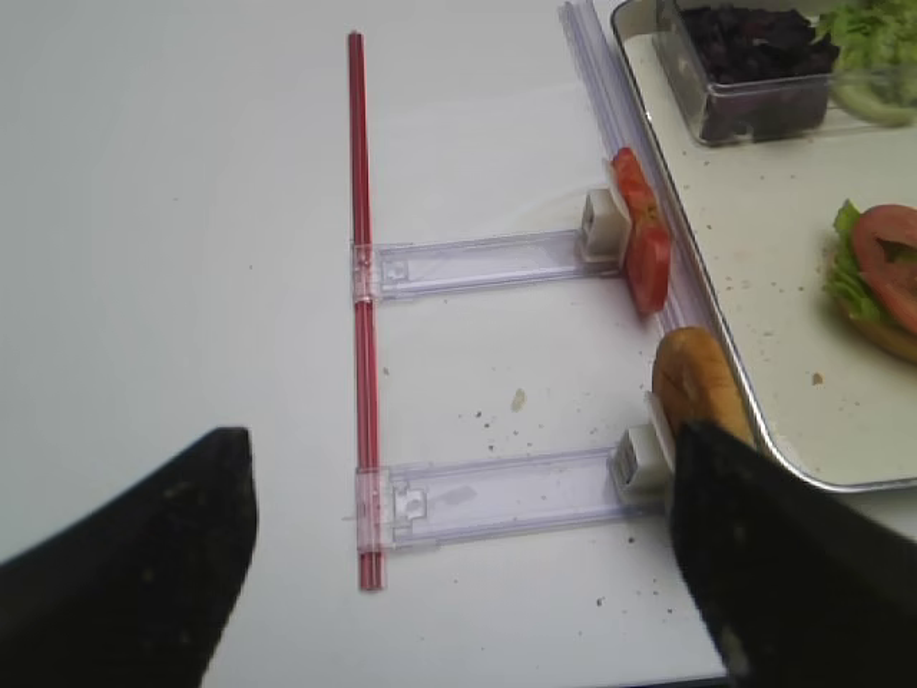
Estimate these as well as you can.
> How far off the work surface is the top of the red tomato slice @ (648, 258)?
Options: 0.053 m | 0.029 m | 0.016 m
0.053 m
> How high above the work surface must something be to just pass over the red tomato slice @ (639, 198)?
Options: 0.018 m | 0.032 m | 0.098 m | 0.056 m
0.056 m
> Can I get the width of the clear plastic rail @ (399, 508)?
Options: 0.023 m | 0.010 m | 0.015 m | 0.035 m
0.035 m
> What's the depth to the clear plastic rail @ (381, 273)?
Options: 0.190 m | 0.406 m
0.406 m
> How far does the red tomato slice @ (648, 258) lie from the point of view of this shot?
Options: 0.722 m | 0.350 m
0.350 m
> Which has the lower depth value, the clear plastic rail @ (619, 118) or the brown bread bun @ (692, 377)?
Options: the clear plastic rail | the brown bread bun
the brown bread bun
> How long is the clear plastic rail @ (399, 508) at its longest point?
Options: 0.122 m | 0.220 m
0.122 m
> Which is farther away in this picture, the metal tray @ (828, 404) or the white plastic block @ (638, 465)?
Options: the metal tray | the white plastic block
the metal tray
